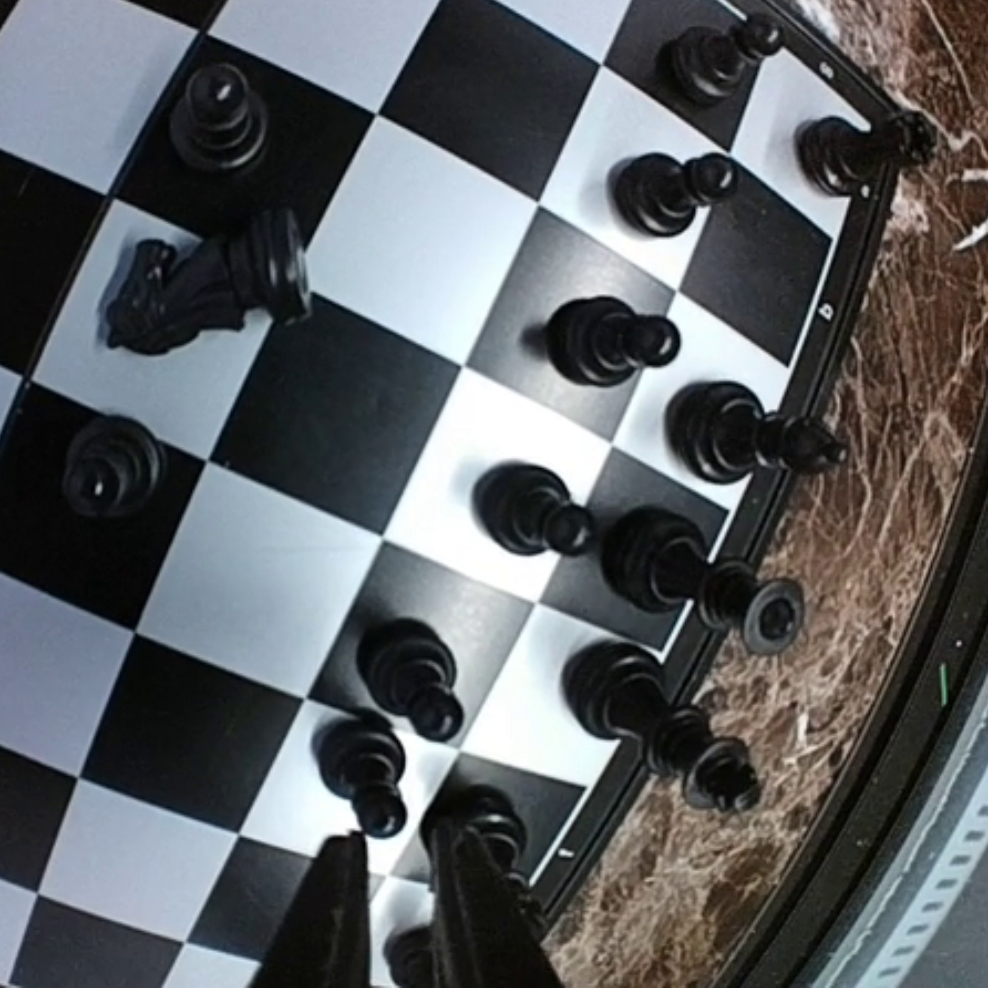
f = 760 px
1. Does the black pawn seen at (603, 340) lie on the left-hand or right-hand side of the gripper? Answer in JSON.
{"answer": "right"}
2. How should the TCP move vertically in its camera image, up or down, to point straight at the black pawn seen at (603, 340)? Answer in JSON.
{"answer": "up"}
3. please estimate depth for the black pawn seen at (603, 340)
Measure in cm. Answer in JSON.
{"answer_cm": 12.0}
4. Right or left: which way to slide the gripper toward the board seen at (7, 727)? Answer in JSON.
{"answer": "left"}
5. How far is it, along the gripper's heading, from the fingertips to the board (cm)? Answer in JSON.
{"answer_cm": 2.5}
